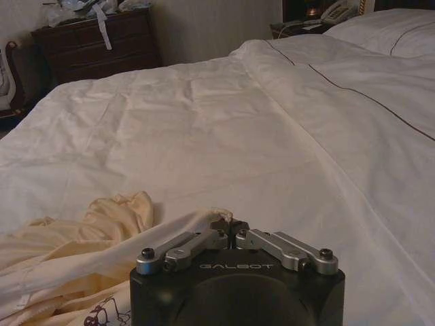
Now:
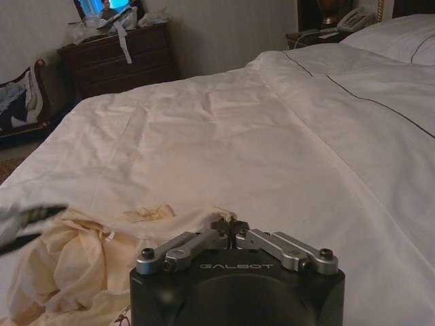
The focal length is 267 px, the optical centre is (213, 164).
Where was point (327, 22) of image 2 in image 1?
[311, 13]
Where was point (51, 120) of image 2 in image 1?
[25, 107]
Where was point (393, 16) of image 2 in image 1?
[375, 10]
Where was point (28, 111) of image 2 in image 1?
[1, 97]
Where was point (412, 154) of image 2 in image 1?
[389, 142]
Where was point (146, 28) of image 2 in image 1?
[127, 13]
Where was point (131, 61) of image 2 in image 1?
[111, 47]
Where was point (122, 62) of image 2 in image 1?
[102, 48]
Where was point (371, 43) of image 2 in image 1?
[353, 35]
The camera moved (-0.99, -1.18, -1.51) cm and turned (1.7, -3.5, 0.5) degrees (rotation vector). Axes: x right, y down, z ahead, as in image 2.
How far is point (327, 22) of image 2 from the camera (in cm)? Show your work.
In image 1: (311, 13)
Lens distortion: small
Without the rotation = (311, 13) rotated by (-1.7, 3.5, -0.5) degrees = (327, 19)
Disparity in y = 19 − 22 = -3 px, too small to triangulate
Depth by eye ≈ 213.2 cm
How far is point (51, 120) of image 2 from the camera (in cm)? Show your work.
In image 1: (25, 107)
Lens distortion: small
Without the rotation = (25, 107) rotated by (-1.7, 3.5, -0.5) degrees = (49, 119)
Disparity in x = 49 − 51 = -2 px, too small to triangulate
Depth by eye ≈ 288.6 cm
